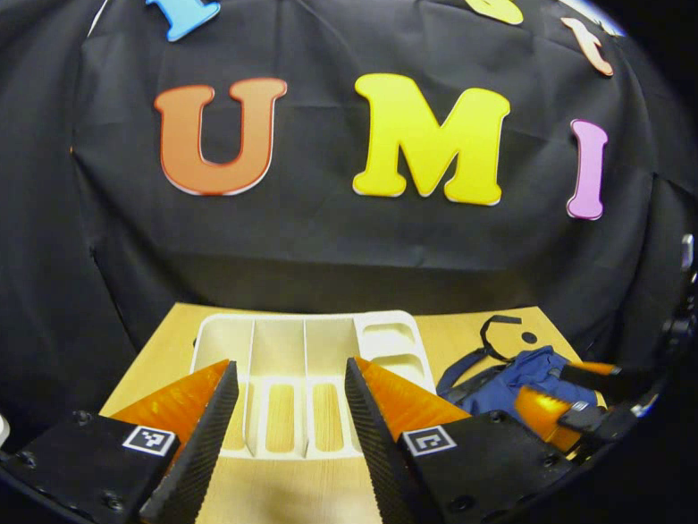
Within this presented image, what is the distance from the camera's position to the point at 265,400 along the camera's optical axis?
1.319 ft

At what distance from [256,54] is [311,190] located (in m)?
0.33

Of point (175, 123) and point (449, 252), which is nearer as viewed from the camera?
point (175, 123)

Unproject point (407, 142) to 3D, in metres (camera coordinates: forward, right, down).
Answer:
(0.471, 0.117, -0.242)

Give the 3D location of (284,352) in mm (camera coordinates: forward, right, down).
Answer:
(409, -94, 160)

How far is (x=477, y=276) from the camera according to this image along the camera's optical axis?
64.7 centimetres

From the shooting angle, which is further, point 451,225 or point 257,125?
point 451,225

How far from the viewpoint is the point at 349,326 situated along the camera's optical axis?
40.2 centimetres

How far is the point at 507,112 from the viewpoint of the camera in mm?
454

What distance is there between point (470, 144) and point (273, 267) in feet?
1.63

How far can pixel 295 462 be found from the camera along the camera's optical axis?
0.30 meters

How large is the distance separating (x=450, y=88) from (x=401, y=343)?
516mm

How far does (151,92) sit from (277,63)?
0.907 ft

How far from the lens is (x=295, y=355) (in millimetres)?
417

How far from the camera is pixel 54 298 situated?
39.4 cm

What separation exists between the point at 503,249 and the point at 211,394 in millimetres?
675

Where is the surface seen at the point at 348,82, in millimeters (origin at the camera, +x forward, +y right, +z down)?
(412, 16, -358)

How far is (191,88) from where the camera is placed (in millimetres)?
385

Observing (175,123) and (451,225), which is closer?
(175,123)

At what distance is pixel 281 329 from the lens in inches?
15.01

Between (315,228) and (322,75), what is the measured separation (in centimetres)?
33.4
